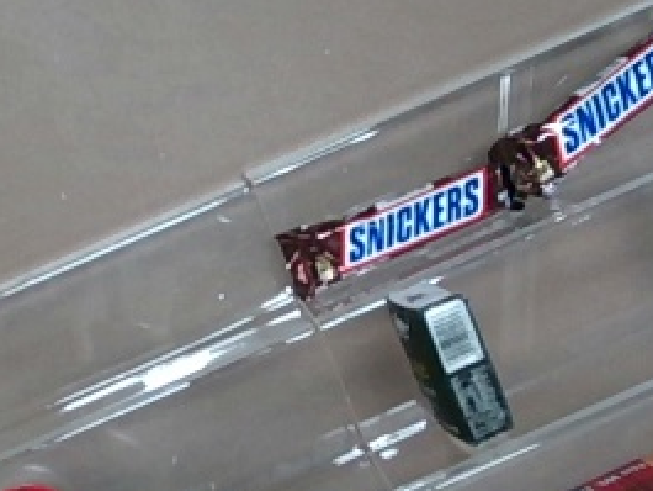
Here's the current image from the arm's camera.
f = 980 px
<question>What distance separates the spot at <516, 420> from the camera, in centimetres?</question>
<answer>approximately 59.2 centimeters</answer>
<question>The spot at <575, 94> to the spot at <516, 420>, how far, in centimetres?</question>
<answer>approximately 19.1 centimeters</answer>
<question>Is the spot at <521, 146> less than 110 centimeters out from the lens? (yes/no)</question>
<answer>yes</answer>
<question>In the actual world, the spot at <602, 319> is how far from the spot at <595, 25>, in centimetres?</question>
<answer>approximately 17.3 centimeters</answer>
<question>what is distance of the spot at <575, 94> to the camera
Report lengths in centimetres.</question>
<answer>approximately 54.1 centimeters</answer>
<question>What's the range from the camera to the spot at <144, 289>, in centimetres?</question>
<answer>approximately 56.6 centimeters</answer>
